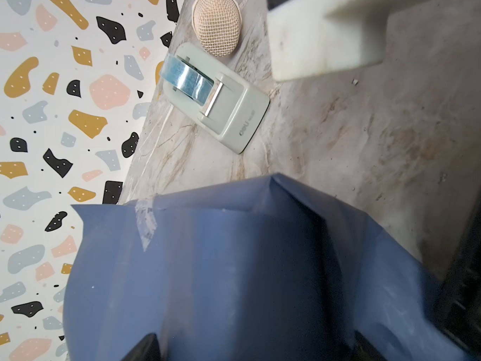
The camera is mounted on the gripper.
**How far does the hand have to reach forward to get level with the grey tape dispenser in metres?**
0.136 meters

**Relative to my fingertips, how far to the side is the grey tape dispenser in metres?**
0.023 meters to the left

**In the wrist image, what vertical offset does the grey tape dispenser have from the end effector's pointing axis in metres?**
0.089 meters up

